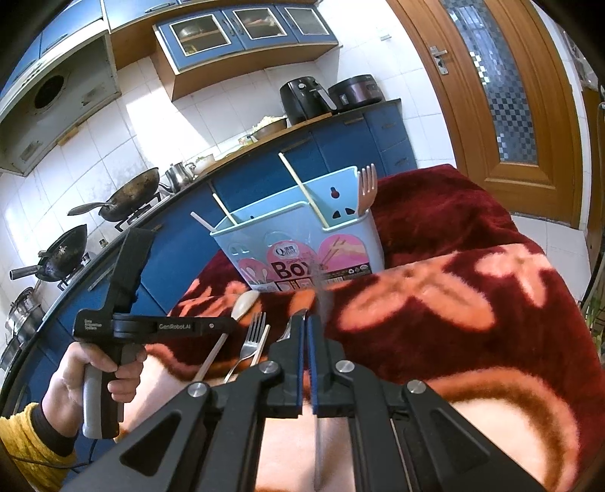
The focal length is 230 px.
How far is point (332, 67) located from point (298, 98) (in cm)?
64.4

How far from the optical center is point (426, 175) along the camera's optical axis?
38.9cm

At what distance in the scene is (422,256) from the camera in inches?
9.91

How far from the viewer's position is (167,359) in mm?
271

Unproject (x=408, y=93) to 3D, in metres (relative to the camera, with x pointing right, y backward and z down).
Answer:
(0.635, -1.018, -1.021)

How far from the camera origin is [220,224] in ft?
0.99

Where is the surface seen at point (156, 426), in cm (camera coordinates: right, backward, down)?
(-4.3, -4.5, 4.8)

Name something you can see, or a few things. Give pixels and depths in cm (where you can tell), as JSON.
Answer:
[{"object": "box", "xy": [303, 242], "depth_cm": 24.1}, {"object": "pink fork", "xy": [366, 186], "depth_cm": 18.3}, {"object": "wooden door", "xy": [502, 95]}]

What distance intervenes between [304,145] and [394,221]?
27.35 inches

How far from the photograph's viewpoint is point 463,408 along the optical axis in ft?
0.31

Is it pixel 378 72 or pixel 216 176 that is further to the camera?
pixel 378 72

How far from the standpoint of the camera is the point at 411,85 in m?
0.96

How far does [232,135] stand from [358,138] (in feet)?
2.28

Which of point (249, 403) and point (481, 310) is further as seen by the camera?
point (481, 310)

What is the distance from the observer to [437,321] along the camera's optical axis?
0.516ft

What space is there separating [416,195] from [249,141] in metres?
1.08

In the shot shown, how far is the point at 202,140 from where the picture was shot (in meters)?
1.05

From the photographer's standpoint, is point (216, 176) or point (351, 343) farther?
point (216, 176)
